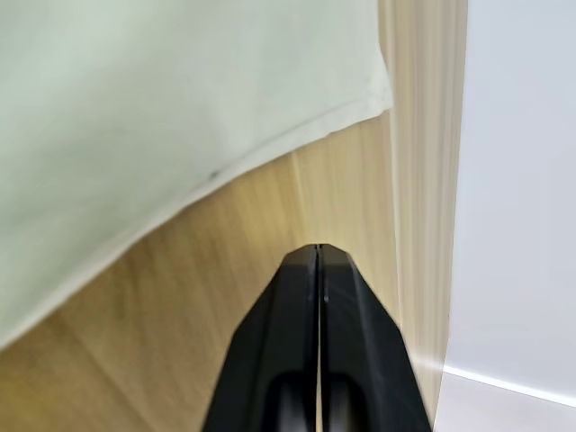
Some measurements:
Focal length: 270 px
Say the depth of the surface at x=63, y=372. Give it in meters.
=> 0.069 m.
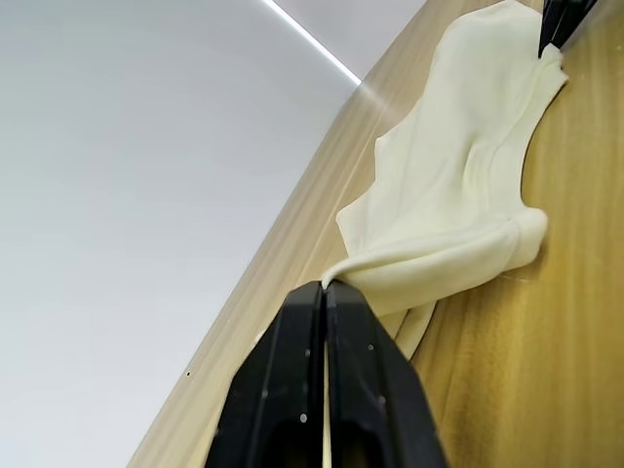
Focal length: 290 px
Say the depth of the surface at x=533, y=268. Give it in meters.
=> 0.134 m.
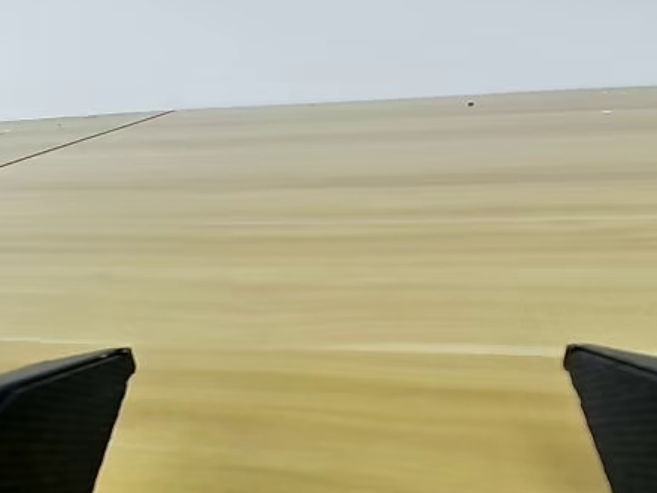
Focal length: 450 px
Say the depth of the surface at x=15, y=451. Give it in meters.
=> 0.061 m.
